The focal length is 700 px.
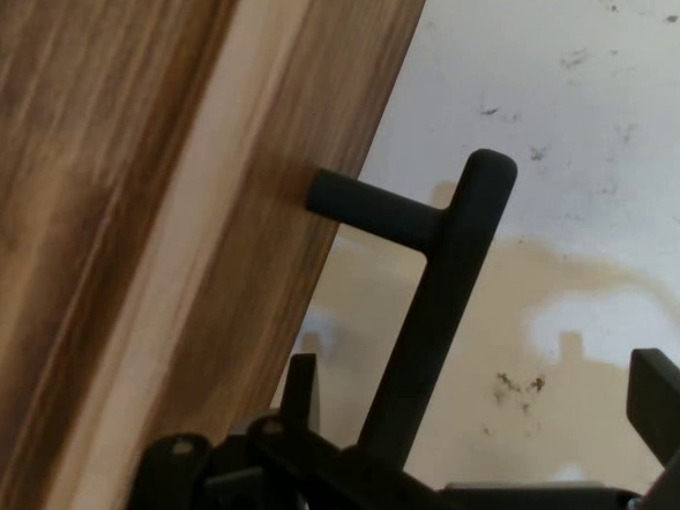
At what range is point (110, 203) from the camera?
0.149 m

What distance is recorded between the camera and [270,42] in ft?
0.494

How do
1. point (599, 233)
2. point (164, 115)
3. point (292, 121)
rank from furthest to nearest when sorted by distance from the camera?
1. point (599, 233)
2. point (292, 121)
3. point (164, 115)

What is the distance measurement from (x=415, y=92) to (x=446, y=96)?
0.012 meters

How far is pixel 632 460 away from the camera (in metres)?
0.247

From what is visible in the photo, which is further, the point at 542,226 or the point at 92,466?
the point at 542,226

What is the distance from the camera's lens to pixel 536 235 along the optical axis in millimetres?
261

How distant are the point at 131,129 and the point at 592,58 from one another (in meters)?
0.185

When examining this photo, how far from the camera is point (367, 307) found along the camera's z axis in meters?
0.273

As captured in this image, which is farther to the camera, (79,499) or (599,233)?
(599,233)

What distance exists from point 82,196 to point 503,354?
167mm

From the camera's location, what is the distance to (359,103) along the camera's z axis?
0.233 meters

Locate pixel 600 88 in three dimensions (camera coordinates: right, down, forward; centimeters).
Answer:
(9.6, -6.2, 26.0)

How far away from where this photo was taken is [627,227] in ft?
0.833

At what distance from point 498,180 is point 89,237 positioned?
110 mm

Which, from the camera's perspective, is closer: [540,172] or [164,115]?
[164,115]

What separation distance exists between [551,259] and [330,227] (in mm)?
82

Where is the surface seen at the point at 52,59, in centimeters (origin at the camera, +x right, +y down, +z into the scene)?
(-6.1, -4.2, 14.9)

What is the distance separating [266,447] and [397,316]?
0.153 metres

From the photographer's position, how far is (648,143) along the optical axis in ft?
0.836

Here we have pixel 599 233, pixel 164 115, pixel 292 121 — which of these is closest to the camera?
pixel 164 115

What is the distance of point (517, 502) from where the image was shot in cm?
11.0

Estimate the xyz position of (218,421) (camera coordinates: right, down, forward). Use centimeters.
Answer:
(-3.6, 5.0, 21.0)
